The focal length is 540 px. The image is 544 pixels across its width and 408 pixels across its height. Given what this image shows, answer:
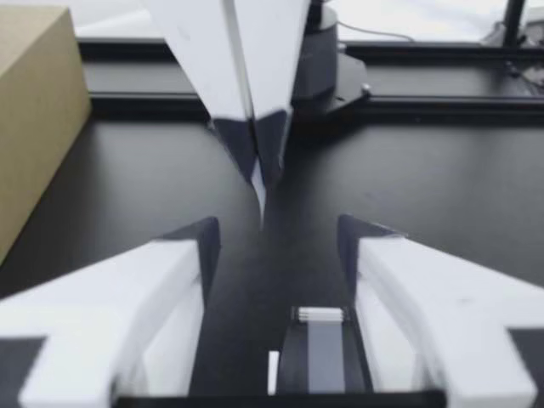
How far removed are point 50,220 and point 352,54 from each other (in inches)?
18.03

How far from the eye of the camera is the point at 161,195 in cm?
49.9

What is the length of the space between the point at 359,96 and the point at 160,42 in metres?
0.306

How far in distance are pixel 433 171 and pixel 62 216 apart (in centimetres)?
34.8

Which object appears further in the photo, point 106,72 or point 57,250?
point 106,72

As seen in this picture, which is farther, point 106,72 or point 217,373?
point 106,72

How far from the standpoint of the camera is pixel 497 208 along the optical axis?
48.8 centimetres

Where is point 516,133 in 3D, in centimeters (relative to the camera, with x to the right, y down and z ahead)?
(24.9, -7.5, 59.2)

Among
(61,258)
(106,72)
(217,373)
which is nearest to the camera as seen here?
(217,373)

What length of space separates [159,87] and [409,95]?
303mm

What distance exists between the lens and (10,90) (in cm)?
43.4

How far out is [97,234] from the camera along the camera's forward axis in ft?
1.494

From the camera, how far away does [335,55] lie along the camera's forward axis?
0.612 m

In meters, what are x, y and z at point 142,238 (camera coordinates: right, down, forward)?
(-0.122, 0.031, 0.453)

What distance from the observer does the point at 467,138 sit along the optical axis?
582 mm

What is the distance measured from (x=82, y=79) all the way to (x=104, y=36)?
0.674 ft

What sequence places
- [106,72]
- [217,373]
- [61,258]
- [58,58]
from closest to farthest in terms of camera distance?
[217,373], [61,258], [58,58], [106,72]

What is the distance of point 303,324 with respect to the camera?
307 mm

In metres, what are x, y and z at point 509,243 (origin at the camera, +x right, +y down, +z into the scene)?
(0.184, 0.035, 0.452)

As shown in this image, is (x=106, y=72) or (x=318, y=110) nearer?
(x=318, y=110)

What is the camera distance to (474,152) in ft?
1.841

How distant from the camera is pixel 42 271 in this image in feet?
1.383

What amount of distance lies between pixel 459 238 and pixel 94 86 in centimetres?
47.2
